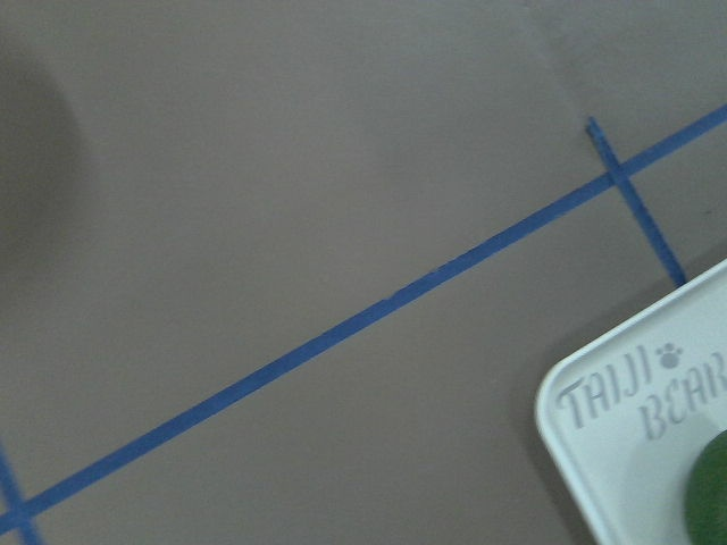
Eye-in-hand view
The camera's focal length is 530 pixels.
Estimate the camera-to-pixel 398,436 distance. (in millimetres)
approximately 269 mm

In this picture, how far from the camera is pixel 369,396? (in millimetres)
approximately 268 mm

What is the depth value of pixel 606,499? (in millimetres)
approximately 274 mm

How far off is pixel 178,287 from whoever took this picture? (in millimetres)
approximately 259 mm

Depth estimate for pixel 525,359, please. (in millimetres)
approximately 280 mm

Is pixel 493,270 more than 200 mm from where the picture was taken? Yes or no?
yes

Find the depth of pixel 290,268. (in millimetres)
approximately 266 mm

